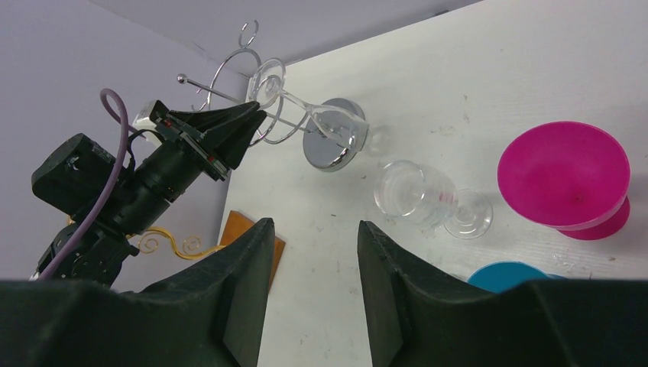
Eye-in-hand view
Question: Is the separation between the spot at [45, 165] and the camera under 17 centimetres?
Answer: No.

Question: please estimate depth for the spot at [501, 136]
Round it.
Answer: 44 centimetres.

Question: what depth is the spot at [188, 116] at
Round it.
Answer: 41 centimetres.

Question: The spot at [293, 200] is further than the spot at [363, 164] by how much? Round it.
Answer: 11 centimetres.

